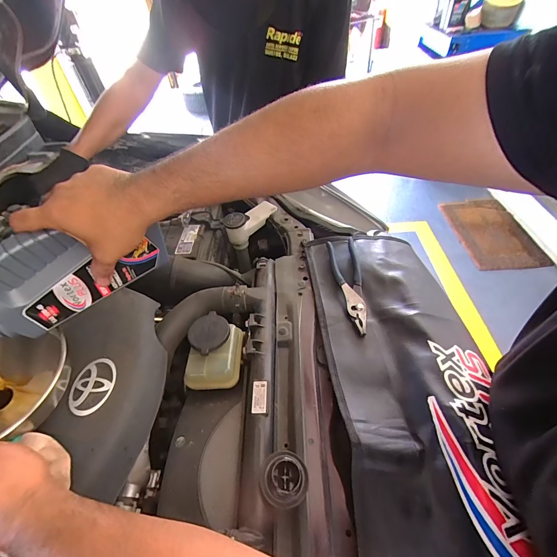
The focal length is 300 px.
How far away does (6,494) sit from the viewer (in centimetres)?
26.4

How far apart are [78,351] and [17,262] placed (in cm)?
15.5

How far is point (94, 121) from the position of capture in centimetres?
71.6

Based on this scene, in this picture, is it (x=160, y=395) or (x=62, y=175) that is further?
(x=62, y=175)

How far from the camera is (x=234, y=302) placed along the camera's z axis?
1.765 feet

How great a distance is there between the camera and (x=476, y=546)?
309mm

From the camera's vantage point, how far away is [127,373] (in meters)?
0.423

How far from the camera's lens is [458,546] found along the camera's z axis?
313 millimetres

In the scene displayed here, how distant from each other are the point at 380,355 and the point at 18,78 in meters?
0.979

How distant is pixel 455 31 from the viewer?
6.718 ft

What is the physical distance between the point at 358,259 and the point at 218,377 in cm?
33.2

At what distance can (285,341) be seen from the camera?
497 millimetres

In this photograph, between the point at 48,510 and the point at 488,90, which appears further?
the point at 48,510

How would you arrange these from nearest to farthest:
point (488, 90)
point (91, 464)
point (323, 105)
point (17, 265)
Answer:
point (488, 90)
point (323, 105)
point (17, 265)
point (91, 464)

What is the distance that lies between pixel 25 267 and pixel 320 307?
0.402m

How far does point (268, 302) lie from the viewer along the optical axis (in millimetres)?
540

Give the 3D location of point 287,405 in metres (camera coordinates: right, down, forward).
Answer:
(0.013, 0.183, 0.437)

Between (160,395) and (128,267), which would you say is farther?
(160,395)

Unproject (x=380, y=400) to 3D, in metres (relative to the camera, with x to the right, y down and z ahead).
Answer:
(0.143, 0.171, 0.427)

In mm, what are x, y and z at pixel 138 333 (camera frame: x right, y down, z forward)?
(-216, 84, 469)

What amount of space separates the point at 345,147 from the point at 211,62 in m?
0.737

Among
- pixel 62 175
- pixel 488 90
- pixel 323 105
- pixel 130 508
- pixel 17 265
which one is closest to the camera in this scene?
pixel 488 90

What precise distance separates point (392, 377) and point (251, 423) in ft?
0.711
